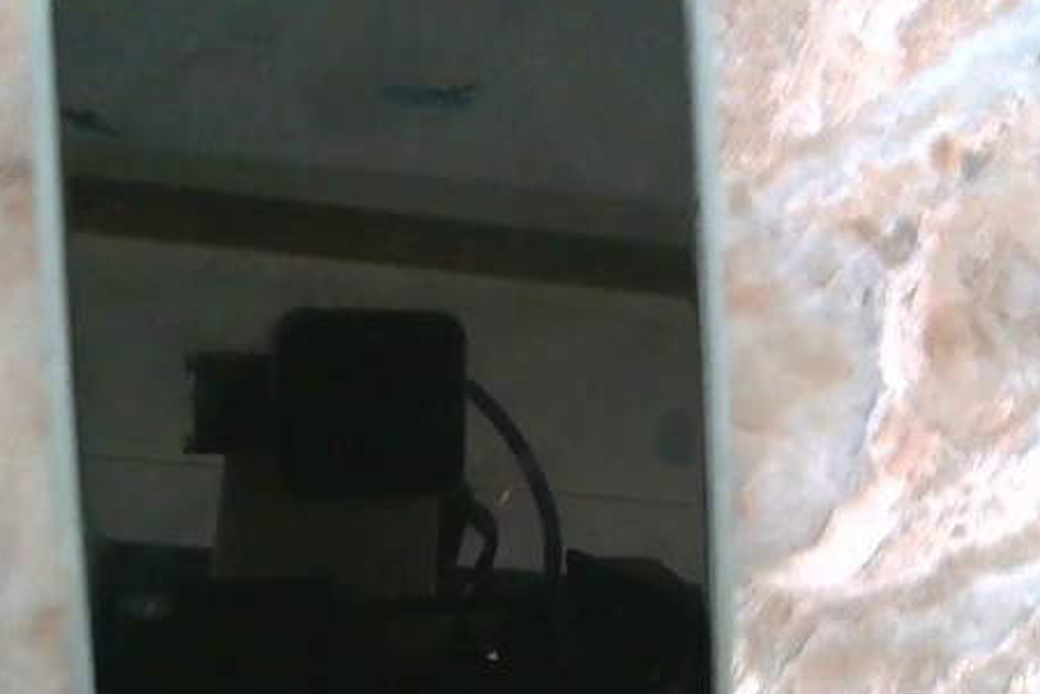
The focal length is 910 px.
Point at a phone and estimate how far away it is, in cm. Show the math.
Position in the image: (381, 459)
Edges: (57, 451), (723, 428)
Size in the image = sqrt((723 - 57)^2 + (451 - 428)^2) = 666 px
Actual size ≈ 7.4 cm
Depth = focal length * actual size / size in the image = 910 * 7.4 / 666 = 10.1 cm
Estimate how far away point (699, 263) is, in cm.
10.2
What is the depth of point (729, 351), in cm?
11.5
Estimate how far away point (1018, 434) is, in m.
0.120
